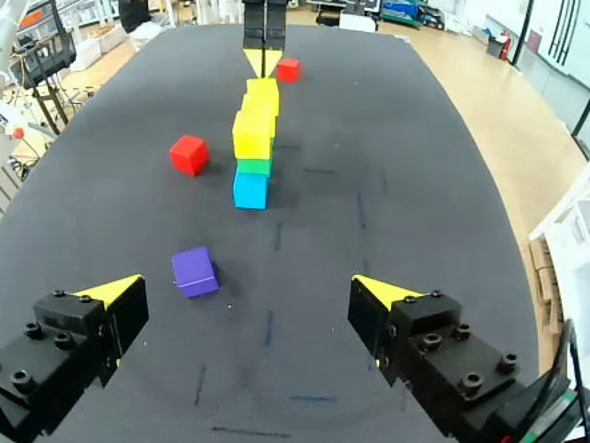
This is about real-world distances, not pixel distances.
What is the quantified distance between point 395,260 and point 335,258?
58 millimetres

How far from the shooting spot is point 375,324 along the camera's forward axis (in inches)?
3.08

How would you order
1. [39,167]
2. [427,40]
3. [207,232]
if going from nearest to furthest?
[207,232]
[39,167]
[427,40]

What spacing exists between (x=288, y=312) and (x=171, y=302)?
0.329 ft

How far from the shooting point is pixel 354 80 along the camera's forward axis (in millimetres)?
438

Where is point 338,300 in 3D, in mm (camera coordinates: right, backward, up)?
(38, -232, -68)

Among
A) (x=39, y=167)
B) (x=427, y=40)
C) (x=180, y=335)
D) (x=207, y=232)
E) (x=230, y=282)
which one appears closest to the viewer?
(x=180, y=335)

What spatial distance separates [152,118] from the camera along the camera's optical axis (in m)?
0.362

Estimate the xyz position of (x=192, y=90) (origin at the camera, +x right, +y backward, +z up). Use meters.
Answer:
(-0.166, -0.406, 0.215)

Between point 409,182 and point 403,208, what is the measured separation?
0.138 ft

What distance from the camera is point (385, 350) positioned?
7.2 cm

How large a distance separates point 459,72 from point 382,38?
2389mm

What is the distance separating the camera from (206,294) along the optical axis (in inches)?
9.00

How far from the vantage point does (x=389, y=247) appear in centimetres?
26.2

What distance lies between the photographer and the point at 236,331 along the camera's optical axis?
8.39 inches

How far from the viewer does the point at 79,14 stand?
267.0cm

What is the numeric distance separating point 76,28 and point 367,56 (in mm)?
4157

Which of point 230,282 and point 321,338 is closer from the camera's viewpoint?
point 321,338

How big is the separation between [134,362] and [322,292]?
17.1 cm

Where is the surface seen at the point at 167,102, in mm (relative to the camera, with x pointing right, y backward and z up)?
(-201, -386, 187)

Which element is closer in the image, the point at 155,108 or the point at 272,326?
the point at 272,326

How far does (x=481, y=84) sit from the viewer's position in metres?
2.121
